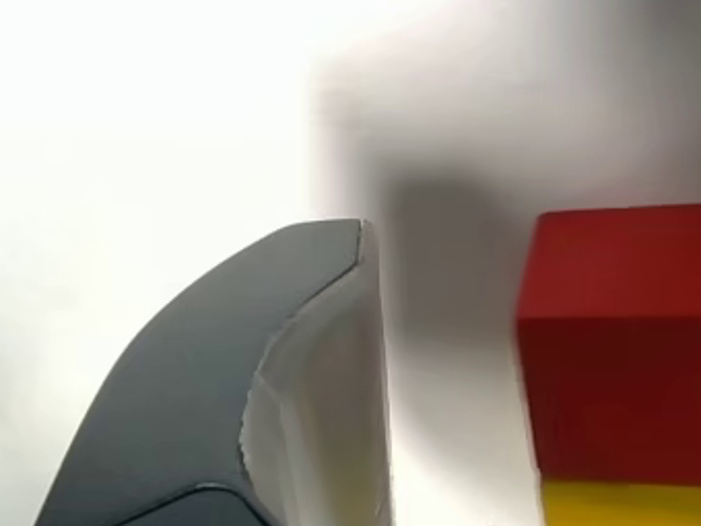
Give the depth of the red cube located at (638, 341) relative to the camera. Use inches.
Approximately 5.5 in

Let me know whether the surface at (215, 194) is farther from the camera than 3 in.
Yes

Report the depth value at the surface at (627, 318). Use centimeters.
Approximately 13.8 cm

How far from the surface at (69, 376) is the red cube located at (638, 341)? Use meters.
Approximately 0.186 m

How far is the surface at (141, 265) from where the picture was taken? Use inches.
Approximately 8.7 in

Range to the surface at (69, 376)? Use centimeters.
Approximately 25.8 cm

